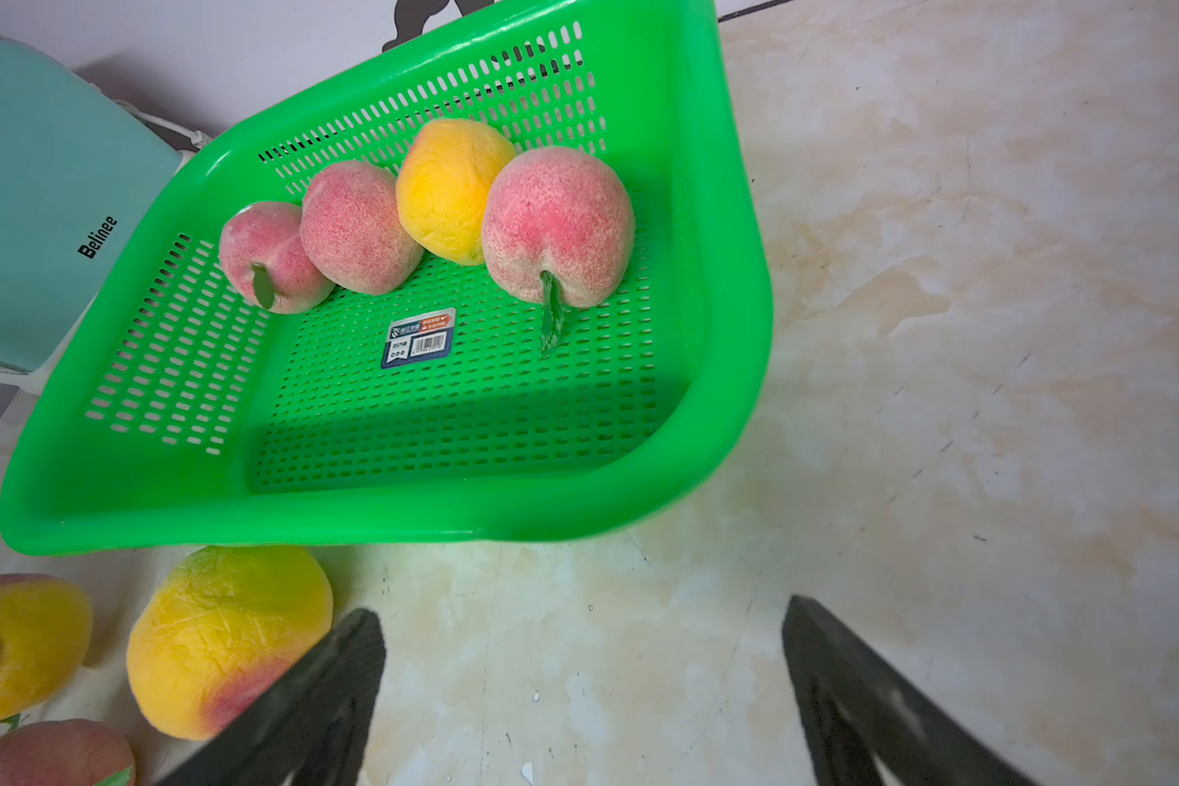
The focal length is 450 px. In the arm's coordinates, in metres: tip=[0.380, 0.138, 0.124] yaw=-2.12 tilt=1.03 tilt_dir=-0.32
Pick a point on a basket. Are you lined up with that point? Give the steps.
Basket: at (373, 526)
Going straight down, the gripper lands at: (676, 644)
Gap right in the picture ~ -0.080 m
Gap up in the picture ~ 0.029 m
Picture right, in the arm's axes = (cos(yaw), sin(yaw)) = (cos(-2.12), sin(-2.12)) = (-0.522, -0.853)
Picture up, in the arm's axes = (-sin(yaw), cos(yaw)) = (0.853, -0.522)
Move = gap right * picture right + gap up * picture up = -0.080 * (-0.522, -0.853) + 0.029 * (0.853, -0.522) = (0.066, 0.053) m
New position = tip + move = (0.380, 0.138) + (0.066, 0.053) = (0.446, 0.191) m
Length of the move = sqrt(0.066**2 + 0.053**2) = 0.085 m
Lined up (within 0.02 m)? 0.085 >= 0.02, so no
